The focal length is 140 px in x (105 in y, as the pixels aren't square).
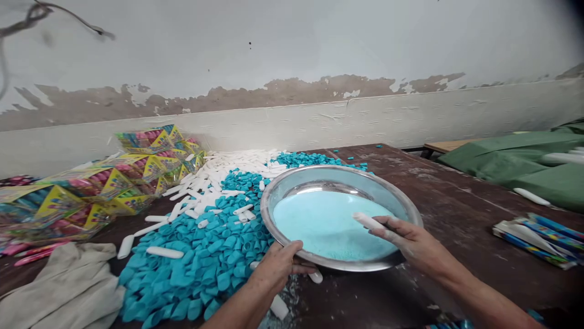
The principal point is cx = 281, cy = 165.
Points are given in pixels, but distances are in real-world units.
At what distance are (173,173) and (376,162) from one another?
104.1 cm

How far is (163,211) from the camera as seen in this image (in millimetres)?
551

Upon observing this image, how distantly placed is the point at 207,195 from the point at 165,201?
0.707ft

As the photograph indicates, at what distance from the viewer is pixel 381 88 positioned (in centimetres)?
80.6

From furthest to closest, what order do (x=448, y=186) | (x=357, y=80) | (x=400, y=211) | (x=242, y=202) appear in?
(x=357, y=80) > (x=448, y=186) > (x=242, y=202) > (x=400, y=211)

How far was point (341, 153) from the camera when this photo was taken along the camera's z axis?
3.055 ft

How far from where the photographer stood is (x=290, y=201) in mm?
445

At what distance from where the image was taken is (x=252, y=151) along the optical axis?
94.1cm

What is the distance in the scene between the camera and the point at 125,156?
604mm

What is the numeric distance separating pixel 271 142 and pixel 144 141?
0.618 m

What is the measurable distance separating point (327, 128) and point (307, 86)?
1.117 ft

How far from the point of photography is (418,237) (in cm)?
21.3

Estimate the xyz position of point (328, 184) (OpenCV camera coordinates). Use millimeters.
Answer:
(146, 81, 449)

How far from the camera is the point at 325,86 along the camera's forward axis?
76.6 cm

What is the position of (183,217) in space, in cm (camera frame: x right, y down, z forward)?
(-32.8, 23.0, 47.4)

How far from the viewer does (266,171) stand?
2.346 feet

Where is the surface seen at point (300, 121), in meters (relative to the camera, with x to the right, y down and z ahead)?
(0.116, -0.361, 0.899)

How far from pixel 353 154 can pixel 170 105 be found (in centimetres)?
109.2

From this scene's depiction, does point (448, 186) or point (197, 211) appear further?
point (448, 186)

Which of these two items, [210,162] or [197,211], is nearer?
[197,211]

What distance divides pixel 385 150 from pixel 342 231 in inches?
32.67

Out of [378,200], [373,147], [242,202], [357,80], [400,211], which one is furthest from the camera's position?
[373,147]

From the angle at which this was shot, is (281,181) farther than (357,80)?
No
